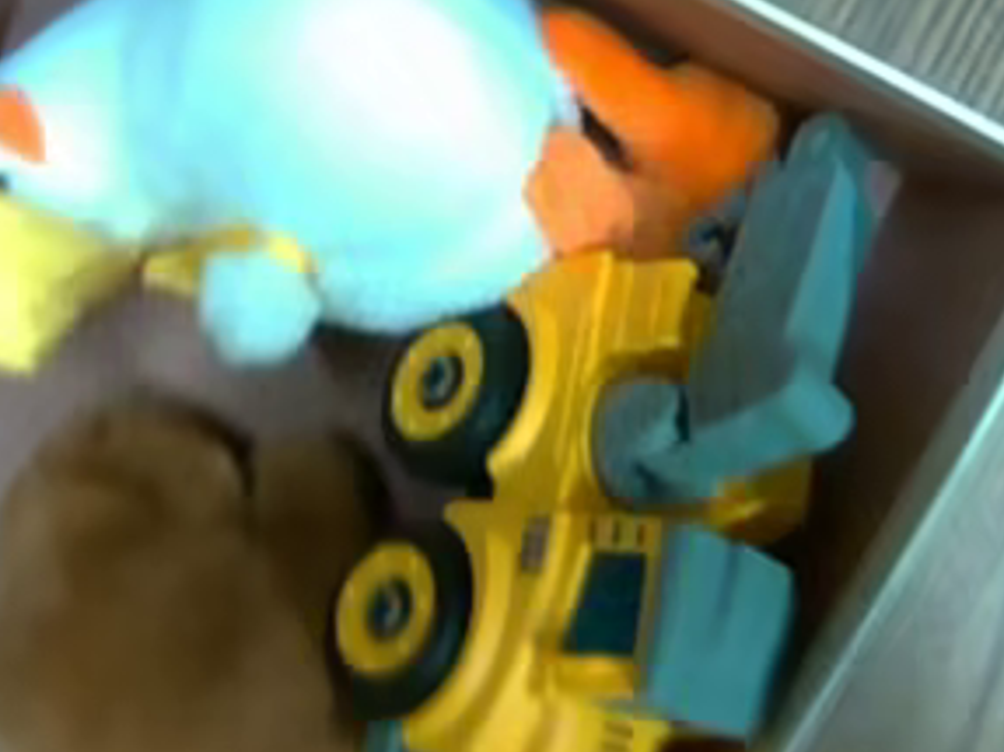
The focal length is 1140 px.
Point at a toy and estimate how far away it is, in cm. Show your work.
Location: (557, 624)
Endpoints: (386, 401), (807, 505)
Apparent size = √((807 − 386)² + (505 − 401)²) = 434 px
Actual size ≈ 7.7 cm
Distance from the camera = focal length × actual size ÷ apparent size = 1140 × 7.7 ÷ 434 = 20.2 cm
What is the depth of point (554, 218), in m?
0.19
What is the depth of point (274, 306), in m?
0.19
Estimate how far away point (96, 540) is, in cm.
20.5
